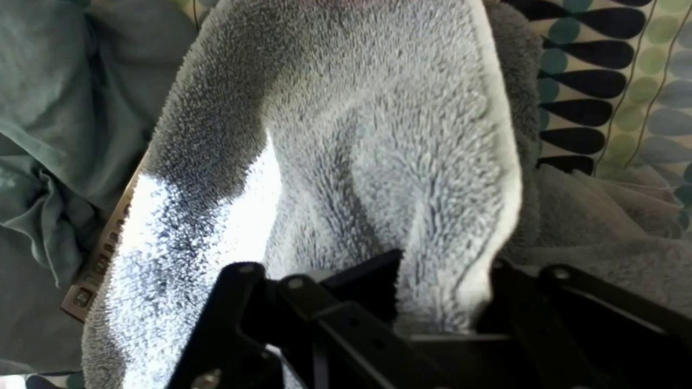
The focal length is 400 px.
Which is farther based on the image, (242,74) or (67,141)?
(67,141)

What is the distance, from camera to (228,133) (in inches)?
7.38

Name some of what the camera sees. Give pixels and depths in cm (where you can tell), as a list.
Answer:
- towel (378, 135)
- grey-green cloth (49, 97): 22.3 cm

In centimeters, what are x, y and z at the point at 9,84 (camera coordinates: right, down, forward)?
(-18.6, -6.2, 21.8)

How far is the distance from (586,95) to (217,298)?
0.247 meters

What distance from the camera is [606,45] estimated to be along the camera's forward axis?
0.234 meters

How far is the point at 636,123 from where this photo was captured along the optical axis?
257 millimetres

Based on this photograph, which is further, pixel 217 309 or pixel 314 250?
pixel 314 250

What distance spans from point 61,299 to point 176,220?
150mm

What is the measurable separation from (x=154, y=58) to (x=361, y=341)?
0.227 metres

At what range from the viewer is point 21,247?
0.836ft

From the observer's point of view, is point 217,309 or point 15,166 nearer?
point 217,309

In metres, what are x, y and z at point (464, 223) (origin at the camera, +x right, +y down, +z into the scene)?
(0.036, 0.008, 0.122)

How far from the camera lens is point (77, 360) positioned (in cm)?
29.4

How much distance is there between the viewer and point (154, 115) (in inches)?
9.80

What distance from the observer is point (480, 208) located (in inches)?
4.75

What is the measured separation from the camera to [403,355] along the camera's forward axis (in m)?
0.080

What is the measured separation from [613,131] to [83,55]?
12.82 inches
